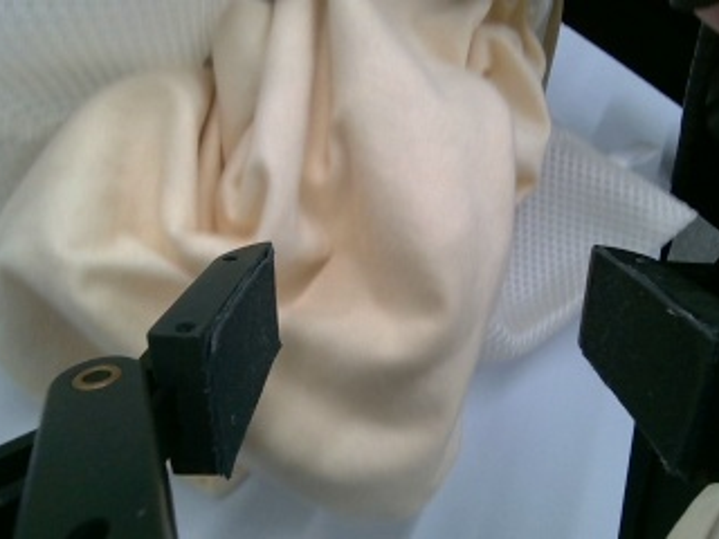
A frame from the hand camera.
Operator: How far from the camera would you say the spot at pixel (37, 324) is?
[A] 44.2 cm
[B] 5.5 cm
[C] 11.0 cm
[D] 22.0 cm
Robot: [C] 11.0 cm
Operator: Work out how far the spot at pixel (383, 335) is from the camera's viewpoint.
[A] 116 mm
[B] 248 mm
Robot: [A] 116 mm
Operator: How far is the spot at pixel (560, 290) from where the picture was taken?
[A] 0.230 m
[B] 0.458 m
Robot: [A] 0.230 m
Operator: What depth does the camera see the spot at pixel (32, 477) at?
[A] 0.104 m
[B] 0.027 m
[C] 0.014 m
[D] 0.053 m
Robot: [D] 0.053 m
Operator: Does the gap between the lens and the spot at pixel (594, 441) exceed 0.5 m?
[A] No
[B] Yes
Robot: [A] No
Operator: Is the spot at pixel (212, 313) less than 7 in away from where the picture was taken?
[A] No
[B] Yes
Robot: [B] Yes
